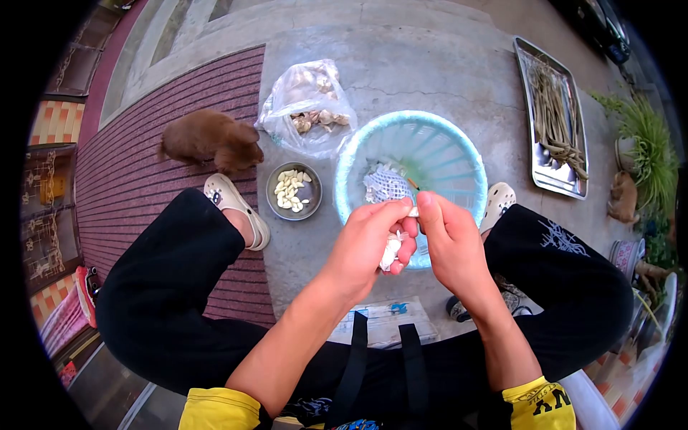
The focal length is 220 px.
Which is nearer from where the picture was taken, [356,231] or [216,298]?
[356,231]

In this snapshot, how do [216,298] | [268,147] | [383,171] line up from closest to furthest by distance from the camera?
[383,171]
[268,147]
[216,298]

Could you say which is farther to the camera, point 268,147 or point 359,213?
point 268,147

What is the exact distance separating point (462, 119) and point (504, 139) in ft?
0.52

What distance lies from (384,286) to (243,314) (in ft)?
1.55

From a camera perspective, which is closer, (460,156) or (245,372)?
(245,372)

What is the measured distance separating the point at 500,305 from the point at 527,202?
580 mm

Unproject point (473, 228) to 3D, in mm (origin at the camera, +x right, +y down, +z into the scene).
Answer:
(112, 9, 193)

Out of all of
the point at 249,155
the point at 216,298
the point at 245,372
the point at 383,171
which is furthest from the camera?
the point at 216,298

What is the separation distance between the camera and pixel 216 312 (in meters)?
0.60

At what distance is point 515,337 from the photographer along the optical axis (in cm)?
17.3

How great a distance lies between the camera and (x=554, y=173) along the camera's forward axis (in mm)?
574

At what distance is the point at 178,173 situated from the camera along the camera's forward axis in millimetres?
543

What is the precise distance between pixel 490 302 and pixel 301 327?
0.19 m

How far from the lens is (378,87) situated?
517 millimetres

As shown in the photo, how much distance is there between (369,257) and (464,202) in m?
0.27

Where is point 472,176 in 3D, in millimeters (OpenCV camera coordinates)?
(197, -74, 334)

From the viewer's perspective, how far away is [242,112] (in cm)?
52.1

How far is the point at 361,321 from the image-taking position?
0.40m

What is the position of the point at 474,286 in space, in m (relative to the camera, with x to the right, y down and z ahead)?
(0.111, 0.063, 0.181)

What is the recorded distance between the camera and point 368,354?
0.32m

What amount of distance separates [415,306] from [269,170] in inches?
20.86

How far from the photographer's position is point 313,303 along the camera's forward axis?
187 millimetres
